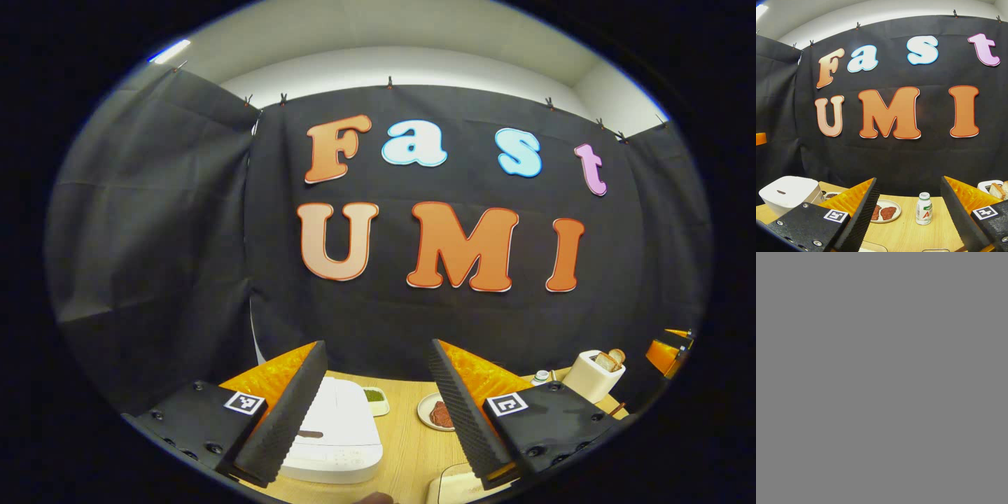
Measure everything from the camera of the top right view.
Q: Quick one: the surface at (864, 126) or the surface at (945, 169), which is farther out from the camera?
A: surface at (864, 126)
Q: How distant is the surface at (940, 134) from the surface at (911, 204)? In inches, please. Digits only.
A: 16.6
Q: How much distance separates the camera from the surface at (943, 44)? In inches, please. Digits only.
A: 23.5
